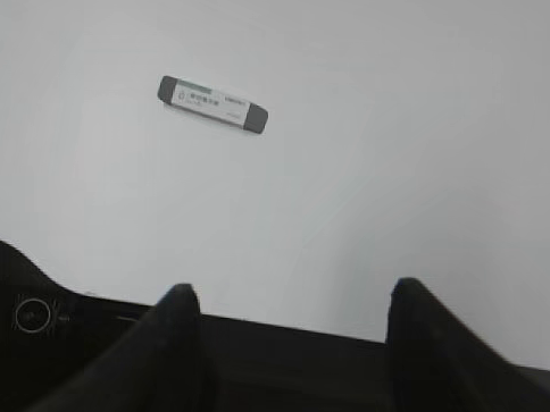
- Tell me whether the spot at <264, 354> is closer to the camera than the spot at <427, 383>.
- No
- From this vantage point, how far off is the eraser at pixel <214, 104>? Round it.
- 32 cm.
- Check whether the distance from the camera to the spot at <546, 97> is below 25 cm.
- No
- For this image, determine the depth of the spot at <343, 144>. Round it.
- I'd estimate 33 cm.
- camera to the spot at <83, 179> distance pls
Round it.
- 32 cm or so.
